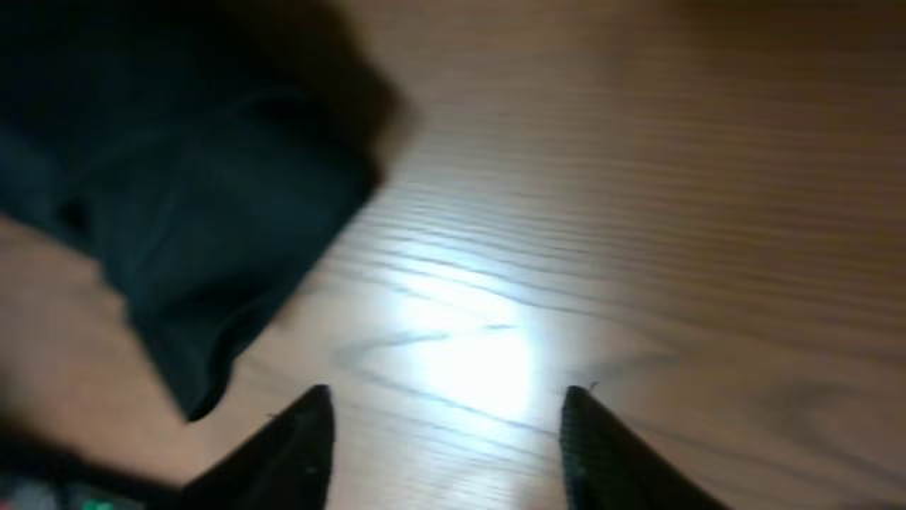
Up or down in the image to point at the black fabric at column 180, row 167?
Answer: up
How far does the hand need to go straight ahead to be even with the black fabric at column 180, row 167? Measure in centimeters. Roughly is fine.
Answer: 11cm
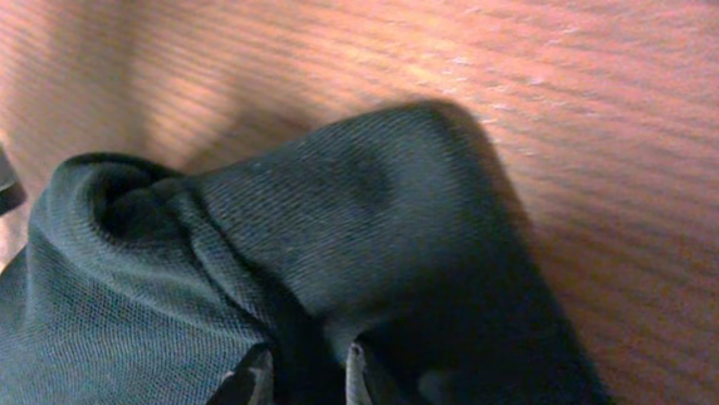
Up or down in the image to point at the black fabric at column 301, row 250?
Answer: up
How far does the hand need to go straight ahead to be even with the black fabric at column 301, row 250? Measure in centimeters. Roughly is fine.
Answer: 2cm
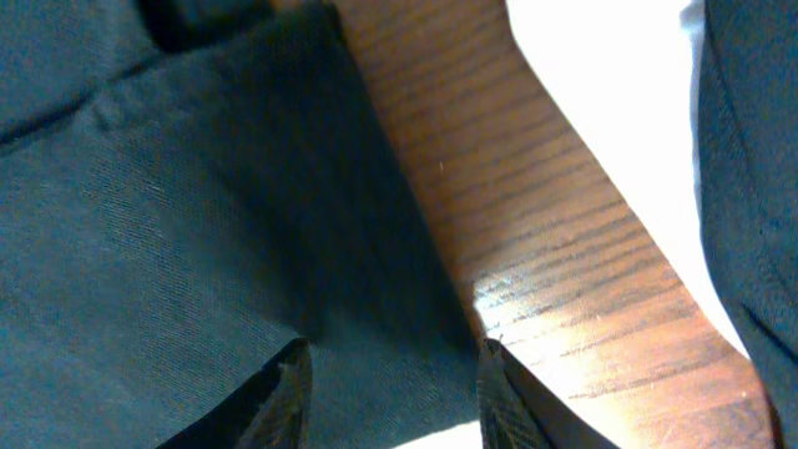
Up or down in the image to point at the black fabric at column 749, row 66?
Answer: up
